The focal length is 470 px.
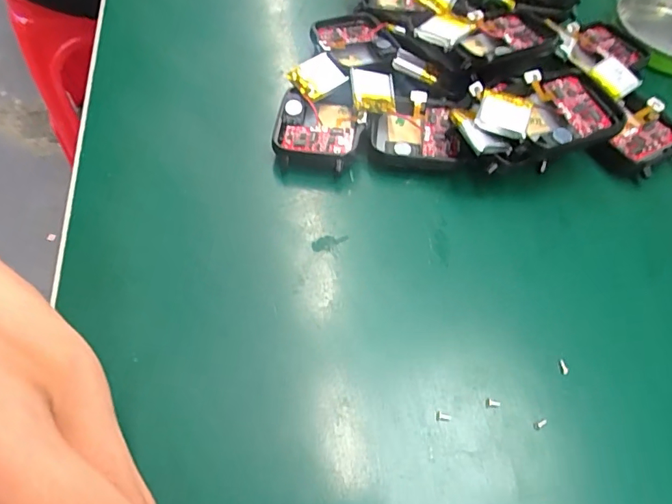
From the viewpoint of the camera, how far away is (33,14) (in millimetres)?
780

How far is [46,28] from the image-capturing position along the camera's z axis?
792mm

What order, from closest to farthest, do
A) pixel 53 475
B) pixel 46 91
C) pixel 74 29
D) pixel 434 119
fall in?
pixel 53 475
pixel 434 119
pixel 74 29
pixel 46 91

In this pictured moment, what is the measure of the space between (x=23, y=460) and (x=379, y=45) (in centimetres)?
22.3

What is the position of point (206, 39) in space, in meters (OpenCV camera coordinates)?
(-0.071, -0.117, 0.258)

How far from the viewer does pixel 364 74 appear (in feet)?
0.691

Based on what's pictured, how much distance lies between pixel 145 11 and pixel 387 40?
0.464 ft

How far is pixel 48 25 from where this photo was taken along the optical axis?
30.94 inches

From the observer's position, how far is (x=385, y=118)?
213 millimetres

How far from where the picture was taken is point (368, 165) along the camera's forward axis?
7.88 inches

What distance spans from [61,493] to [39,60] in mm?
964

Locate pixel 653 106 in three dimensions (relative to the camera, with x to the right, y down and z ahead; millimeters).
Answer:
(145, -66, 213)

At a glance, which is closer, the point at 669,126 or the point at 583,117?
the point at 583,117

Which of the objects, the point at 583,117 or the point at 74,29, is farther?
the point at 74,29

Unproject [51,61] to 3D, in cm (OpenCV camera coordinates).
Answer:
(-51.0, -34.1, 83.5)

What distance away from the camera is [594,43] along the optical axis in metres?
0.244

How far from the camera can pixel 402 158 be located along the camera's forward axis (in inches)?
7.68

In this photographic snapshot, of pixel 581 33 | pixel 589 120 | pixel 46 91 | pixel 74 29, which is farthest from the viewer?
pixel 46 91

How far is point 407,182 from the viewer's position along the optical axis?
0.200m

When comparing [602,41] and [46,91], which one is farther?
[46,91]

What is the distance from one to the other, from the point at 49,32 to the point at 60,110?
14.1 centimetres

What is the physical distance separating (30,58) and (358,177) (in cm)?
89.5

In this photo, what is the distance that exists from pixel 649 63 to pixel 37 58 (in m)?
0.940
